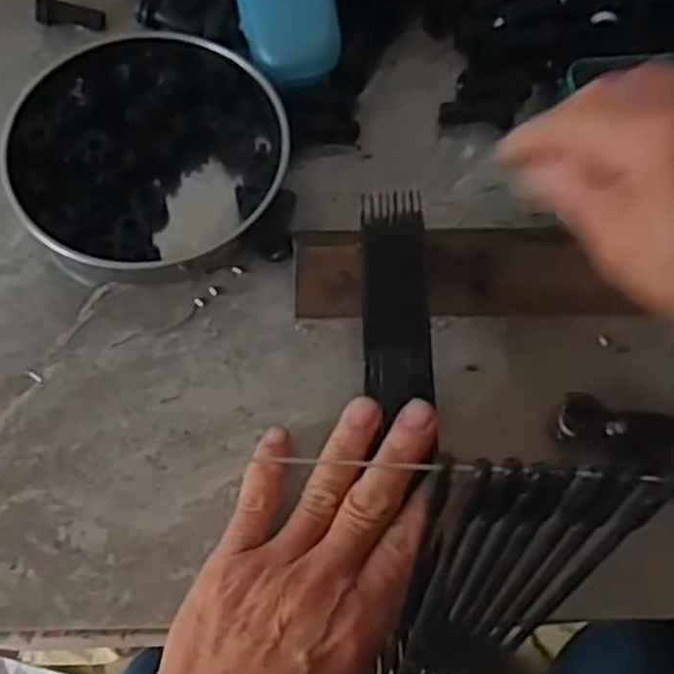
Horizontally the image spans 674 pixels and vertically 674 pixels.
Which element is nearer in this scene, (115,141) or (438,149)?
(115,141)

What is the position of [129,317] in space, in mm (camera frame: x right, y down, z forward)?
(-103, -9, 369)

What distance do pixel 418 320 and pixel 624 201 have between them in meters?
0.095

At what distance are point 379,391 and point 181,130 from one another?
0.175 metres

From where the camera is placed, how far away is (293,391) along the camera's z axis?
1.187ft

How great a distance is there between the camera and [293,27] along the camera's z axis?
16.53 inches

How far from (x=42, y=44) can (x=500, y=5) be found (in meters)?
0.264

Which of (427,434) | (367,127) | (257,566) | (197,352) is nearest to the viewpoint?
(257,566)

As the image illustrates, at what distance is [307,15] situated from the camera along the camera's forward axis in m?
0.422

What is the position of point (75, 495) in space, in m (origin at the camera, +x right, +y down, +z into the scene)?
(-0.118, 0.071, 0.327)

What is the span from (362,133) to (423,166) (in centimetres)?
3.8

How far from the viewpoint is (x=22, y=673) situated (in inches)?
37.58

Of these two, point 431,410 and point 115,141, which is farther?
point 115,141

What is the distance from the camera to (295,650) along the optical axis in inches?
10.68

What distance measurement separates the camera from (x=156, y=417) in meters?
0.346

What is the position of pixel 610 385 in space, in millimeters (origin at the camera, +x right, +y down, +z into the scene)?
(132, 26, 389)

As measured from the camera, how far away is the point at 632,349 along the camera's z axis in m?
0.390

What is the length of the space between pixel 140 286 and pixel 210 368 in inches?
2.21

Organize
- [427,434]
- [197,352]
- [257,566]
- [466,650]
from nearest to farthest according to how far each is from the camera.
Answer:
1. [257,566]
2. [427,434]
3. [197,352]
4. [466,650]

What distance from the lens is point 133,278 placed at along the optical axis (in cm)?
37.3

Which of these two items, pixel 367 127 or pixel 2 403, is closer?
pixel 2 403

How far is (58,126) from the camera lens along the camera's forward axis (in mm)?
393

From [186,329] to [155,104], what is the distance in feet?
0.401
